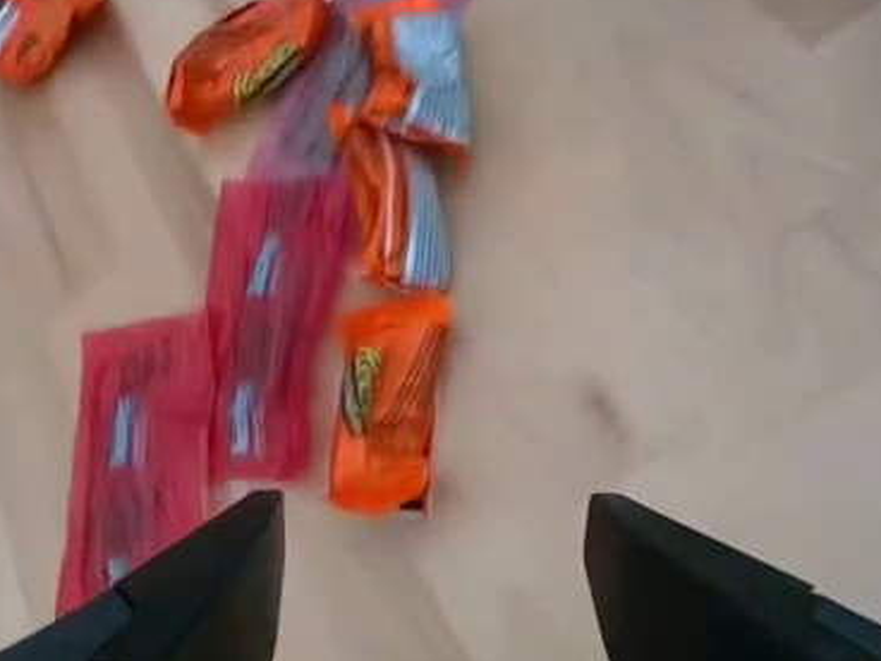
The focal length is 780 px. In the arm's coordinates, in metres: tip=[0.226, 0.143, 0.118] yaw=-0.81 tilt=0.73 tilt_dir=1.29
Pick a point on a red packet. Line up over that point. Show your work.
Red packet: pixel (147, 372)
Where the gripper would land: (588, 550)
Offset right in the image ≈ -0.152 m
Offset up in the image ≈ 0.067 m
Image right, in the arm's axes = (cos(yaw), sin(yaw)) = (cos(-0.81), sin(-0.81)) = (0.689, -0.724)
Image up, in the arm's axes = (-sin(yaw), cos(yaw)) = (0.724, 0.689)
Move = offset right · image right + offset up · image up = -0.152 · (0.689, -0.724) + 0.067 · (0.724, 0.689) = (-0.056, 0.156) m
Target = tip + move = (0.226, 0.143) + (-0.056, 0.156) = (0.170, 0.299) m
Length of the move = √((-0.056)² + 0.156²) = 0.166 m
Lined up to begin with (within 0.02 m)? 0.166 ≥ 0.02, so no
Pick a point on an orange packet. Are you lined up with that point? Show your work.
Orange packet: pixel (396, 329)
Where the gripper would land: (588, 550)
Offset right in the image ≈ -0.051 m
Offset up in the image ≈ 0.069 m
Image right, in the arm's axes = (cos(yaw), sin(yaw)) = (cos(-0.81), sin(-0.81)) = (0.689, -0.724)
Image up, in the arm's axes = (-sin(yaw), cos(yaw)) = (0.724, 0.689)
Move = offset right · image right + offset up · image up = -0.051 · (0.689, -0.724) + 0.069 · (0.724, 0.689) = (0.015, 0.084) m
Target = tip + move = (0.226, 0.143) + (0.015, 0.084) = (0.241, 0.227) m
Length of the move = √(0.015² + 0.084²) = 0.085 m
Lined up (within 0.02 m)? 0.085 ≥ 0.02, so no
